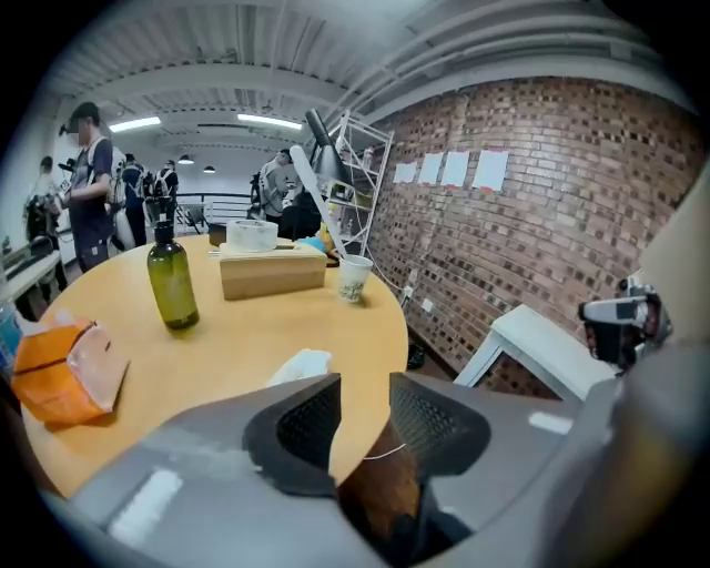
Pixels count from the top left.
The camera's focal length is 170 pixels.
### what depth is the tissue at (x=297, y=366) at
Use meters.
0.175

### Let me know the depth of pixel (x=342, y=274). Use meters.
0.354

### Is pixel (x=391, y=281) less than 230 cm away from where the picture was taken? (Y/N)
Y

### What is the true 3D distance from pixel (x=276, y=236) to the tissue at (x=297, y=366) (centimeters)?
29.1

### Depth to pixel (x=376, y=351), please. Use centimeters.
25.8

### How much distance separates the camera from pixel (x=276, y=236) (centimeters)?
34.3

